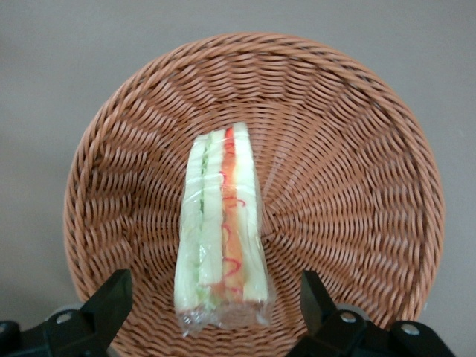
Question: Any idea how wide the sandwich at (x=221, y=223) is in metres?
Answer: It's about 0.051 m across.

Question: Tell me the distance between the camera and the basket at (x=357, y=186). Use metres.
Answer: Depth: 0.258 m.

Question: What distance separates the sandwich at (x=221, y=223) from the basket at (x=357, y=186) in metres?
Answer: The distance is about 0.147 m.

